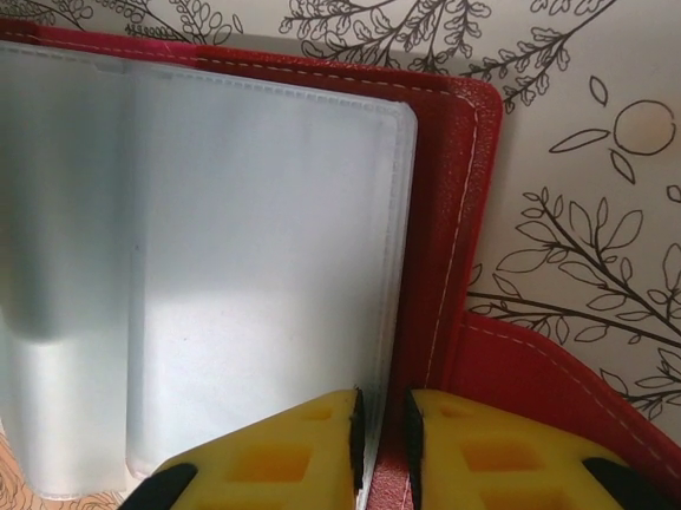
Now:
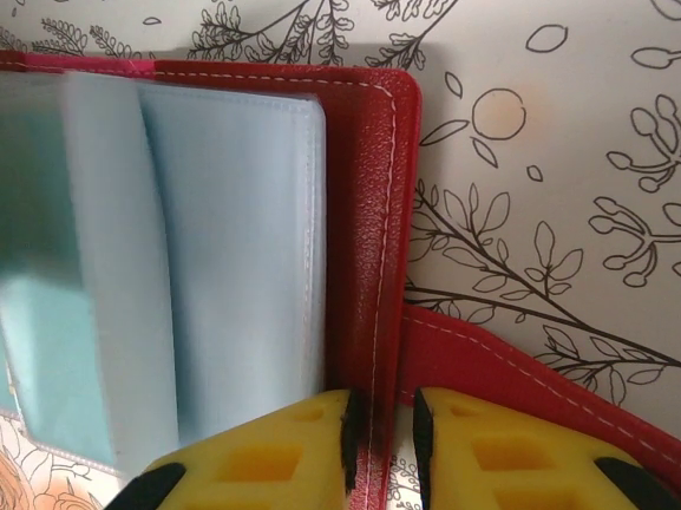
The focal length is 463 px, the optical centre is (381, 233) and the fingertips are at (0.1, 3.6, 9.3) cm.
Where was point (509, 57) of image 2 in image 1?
[666, 68]
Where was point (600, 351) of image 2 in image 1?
out of view
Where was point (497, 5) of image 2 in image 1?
[662, 9]
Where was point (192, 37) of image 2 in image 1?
[290, 3]
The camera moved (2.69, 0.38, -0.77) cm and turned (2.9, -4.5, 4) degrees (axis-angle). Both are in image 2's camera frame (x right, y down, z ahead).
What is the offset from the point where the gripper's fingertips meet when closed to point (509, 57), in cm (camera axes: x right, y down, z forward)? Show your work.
Match in image 1: (666, 68)
Lens distortion: small
Without the rotation = (666, 68) rotated by (-2.9, 4.5, -4) degrees = (701, 65)
Parallax in x = 701 - 509 = 192 px
Pixels from centre = 701 - 381 = 320 px
Depth = (focal length * move right - pixels from centre * move ahead) / parallax = (463 * 2.69 - 320 * (-0.77)) / 192 = (1245.47 - (-246.4)) / 192 = 1491.87 / 192 = 7.8 cm
Right of the camera = (x - centre x) * depth / focal length = (509 - 381) * 7.8 / 463 = 2.2 cm
Down from the camera = (y - centre y) * depth / focal length = (57 - 233) * 7.8 / 463 = -3.0 cm
From the fingertips = (right, down, depth) - fingertips = (2.2, -3.0, 7.8) - (0.1, 3.6, 9.3) = (2.1, -6.6, -1.5) cm
Would closing now pinch that exact spot? no
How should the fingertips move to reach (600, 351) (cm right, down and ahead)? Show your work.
Match in image 1: out of view, so can't triangulate
Depth ~ 8.0 cm
Right of the camera = (x - centre x) * depth / focal length = (600 - 381) * 8.0 / 463 = 3.8 cm
Down from the camera = (y - centre y) * depth / focal length = (351 - 233) * 8.0 / 463 = 2.0 cm
From the fingertips = (right, down, depth) - fingertips = (3.8, 2.0, 8.0) - (0.1, 3.6, 9.3) = (3.7, -1.6, -1.3) cm
Would closing now pinch that exact spot? no
